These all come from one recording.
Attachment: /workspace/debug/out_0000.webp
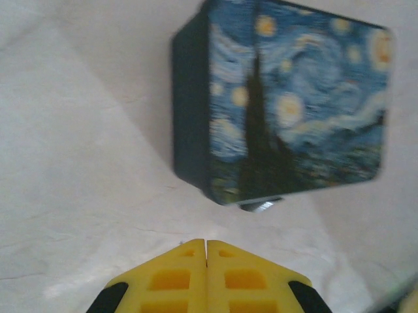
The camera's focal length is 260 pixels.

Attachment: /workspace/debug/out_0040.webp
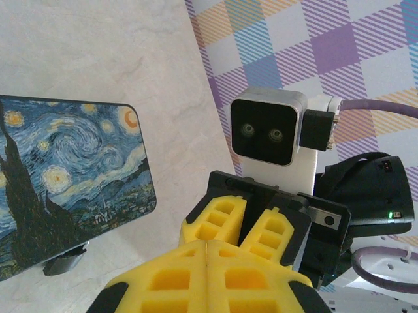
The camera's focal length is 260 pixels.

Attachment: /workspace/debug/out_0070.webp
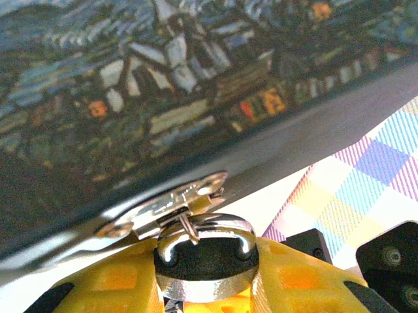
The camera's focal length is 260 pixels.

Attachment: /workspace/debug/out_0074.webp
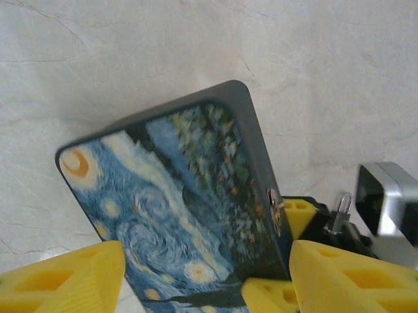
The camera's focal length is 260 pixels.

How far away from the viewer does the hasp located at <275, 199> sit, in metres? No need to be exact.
Its depth is about 0.18 m.
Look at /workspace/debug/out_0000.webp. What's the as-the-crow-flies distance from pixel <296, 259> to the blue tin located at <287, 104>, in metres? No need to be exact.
Somewhere around 0.21 m.
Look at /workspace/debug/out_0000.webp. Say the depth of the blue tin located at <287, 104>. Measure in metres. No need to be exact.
That's 0.17 m.
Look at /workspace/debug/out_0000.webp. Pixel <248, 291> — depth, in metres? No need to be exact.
Maybe 0.06 m.
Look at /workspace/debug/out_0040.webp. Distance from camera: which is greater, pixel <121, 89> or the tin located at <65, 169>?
Looks like pixel <121, 89>.
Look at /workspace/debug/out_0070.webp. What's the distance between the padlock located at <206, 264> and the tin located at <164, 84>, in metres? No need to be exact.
Somewhere around 0.05 m.
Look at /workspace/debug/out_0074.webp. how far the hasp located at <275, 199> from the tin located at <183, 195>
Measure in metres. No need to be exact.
0.07 m
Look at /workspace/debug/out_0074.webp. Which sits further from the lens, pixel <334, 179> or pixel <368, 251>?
That would be pixel <334, 179>.
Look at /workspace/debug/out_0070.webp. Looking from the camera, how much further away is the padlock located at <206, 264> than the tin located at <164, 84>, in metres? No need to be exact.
About 0.02 m.
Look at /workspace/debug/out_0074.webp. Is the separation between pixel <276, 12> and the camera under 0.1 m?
No
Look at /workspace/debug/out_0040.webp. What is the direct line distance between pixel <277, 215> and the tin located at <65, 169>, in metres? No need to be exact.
My estimate is 0.18 m.
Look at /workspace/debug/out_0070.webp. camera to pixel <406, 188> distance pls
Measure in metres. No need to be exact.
Looks like 0.60 m.
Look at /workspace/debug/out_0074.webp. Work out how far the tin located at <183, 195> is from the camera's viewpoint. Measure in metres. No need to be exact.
The depth is 0.15 m.
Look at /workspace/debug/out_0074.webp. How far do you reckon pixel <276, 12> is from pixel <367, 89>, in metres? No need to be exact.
Around 0.18 m.
